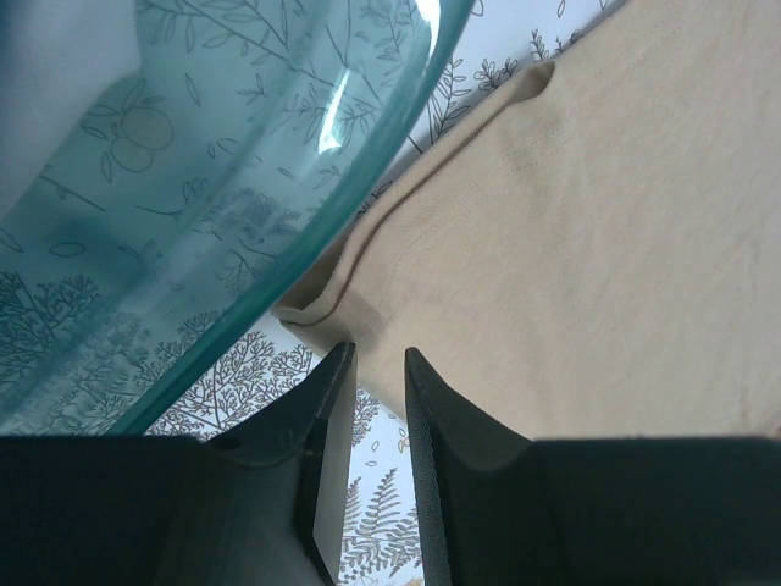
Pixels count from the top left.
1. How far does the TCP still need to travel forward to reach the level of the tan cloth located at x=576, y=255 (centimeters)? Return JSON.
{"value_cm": 6.6}
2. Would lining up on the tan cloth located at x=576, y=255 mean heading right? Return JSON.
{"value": true}
